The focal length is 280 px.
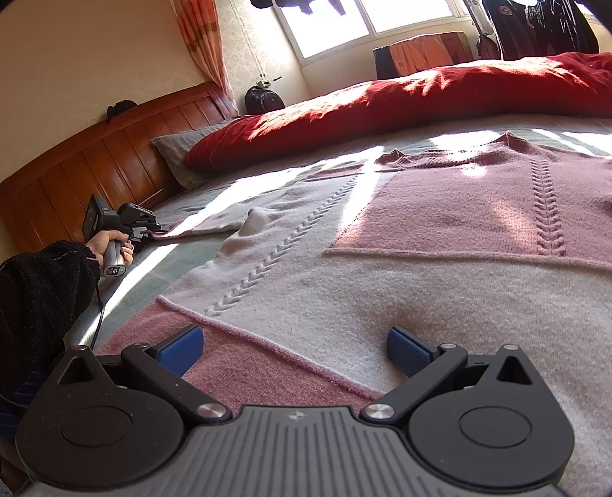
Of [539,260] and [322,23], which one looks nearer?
[539,260]

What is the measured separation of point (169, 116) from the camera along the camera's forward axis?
134.4cm

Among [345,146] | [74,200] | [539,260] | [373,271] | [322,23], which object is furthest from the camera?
[322,23]

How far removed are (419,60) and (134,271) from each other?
5.982 ft

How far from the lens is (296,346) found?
0.16 m

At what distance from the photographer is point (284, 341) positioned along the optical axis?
0.546ft

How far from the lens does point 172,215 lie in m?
0.80

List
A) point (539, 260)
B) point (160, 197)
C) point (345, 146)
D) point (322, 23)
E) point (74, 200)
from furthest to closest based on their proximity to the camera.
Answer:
1. point (322, 23)
2. point (160, 197)
3. point (74, 200)
4. point (345, 146)
5. point (539, 260)

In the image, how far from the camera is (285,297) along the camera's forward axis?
0.21 meters

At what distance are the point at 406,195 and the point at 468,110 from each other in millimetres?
473

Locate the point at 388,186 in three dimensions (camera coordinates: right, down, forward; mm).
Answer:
(105, -87, 308)

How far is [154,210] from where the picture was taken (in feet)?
3.79

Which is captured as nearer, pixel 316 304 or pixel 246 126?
pixel 316 304

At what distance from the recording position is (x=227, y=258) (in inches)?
12.34

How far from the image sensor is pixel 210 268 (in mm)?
308

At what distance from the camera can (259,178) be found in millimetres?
720

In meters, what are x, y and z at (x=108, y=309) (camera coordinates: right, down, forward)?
(-0.274, 0.069, 0.349)

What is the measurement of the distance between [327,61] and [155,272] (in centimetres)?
265.4

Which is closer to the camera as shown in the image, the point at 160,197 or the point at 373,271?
the point at 373,271

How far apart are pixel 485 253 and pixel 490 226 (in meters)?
0.04

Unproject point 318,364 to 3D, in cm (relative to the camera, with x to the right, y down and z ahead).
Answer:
(1.2, 5.2, 14.0)

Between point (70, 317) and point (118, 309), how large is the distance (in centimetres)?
8.5

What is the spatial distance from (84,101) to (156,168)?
23.21 inches
